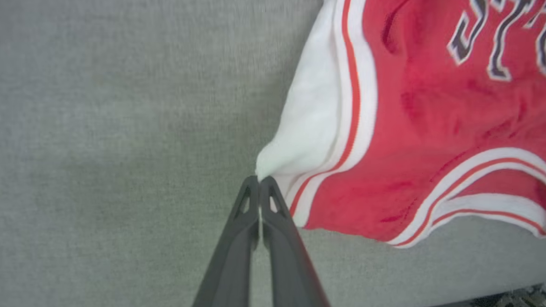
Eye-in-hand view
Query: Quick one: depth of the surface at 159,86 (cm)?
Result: 14.4 centimetres or so.
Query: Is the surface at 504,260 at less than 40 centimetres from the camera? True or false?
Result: true
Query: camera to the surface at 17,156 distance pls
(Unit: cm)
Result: The camera is 13.8 centimetres from the surface at 17,156.
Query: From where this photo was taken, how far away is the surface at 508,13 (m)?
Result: Somewhere near 0.153 metres.
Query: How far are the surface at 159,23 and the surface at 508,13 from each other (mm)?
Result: It's about 242 millimetres.
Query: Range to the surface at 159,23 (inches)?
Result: Close to 5.5 inches.
